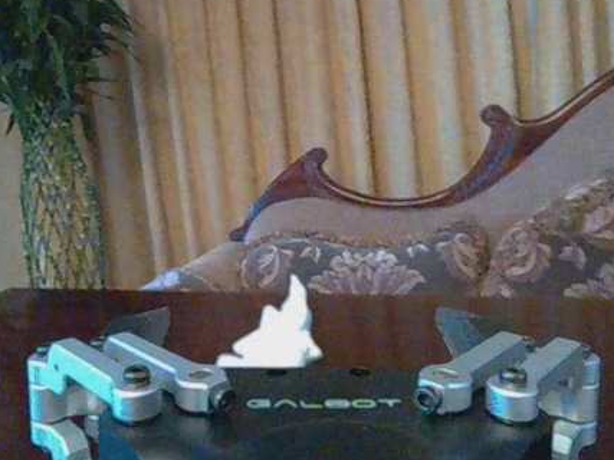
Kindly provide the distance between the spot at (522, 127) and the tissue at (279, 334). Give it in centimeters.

I get 139.6 cm.

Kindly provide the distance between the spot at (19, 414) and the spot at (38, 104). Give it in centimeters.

I get 182.8 cm.

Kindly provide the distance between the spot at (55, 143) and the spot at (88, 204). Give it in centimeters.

I get 27.7 cm.

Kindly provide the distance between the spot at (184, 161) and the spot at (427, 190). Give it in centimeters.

I get 111.3 cm.

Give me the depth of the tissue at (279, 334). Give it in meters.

The depth is 0.468 m.

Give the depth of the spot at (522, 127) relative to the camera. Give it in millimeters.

I'd say 1644 mm.

